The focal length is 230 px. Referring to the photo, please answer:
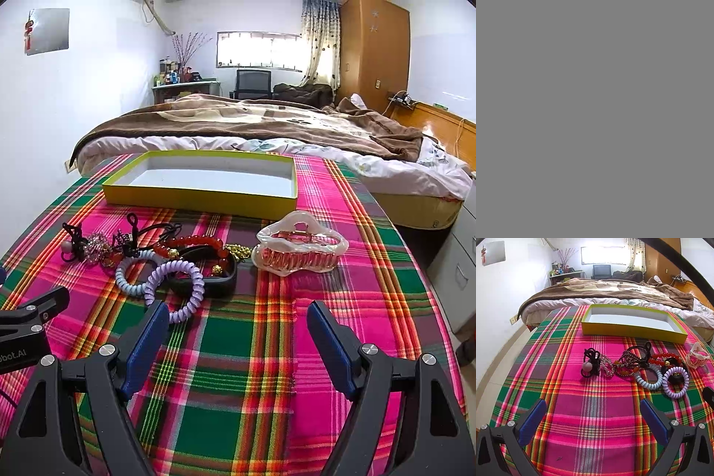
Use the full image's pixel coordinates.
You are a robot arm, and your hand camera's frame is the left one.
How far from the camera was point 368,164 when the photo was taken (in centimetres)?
68.6

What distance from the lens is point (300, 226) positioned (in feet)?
0.706

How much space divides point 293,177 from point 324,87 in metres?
2.549

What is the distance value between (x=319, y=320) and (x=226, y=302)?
0.100 metres

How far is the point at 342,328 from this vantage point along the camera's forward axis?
0.084m

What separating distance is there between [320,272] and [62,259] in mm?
295

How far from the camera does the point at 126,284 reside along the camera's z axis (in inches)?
7.19

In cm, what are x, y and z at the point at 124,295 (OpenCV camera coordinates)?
(-10.3, 5.2, 18.2)

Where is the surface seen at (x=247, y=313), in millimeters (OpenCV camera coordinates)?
(8, 61, 174)

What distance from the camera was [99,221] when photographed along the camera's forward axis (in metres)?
0.274

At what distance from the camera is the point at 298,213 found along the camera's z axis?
20.8 centimetres

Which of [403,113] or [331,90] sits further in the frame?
[331,90]

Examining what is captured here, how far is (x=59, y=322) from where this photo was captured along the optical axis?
149 millimetres

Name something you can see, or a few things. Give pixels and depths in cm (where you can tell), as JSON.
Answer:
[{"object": "bed", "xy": [256, 125], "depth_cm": 90.2}, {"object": "plaid-covered table", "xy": [267, 366], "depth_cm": 13.8}, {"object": "purple spiral tie", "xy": [175, 286]}, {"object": "shallow yellow box", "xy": [201, 196], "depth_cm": 26.8}]

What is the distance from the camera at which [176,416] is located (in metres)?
0.107

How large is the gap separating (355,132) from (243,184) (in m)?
1.164

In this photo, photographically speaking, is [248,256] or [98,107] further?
[98,107]
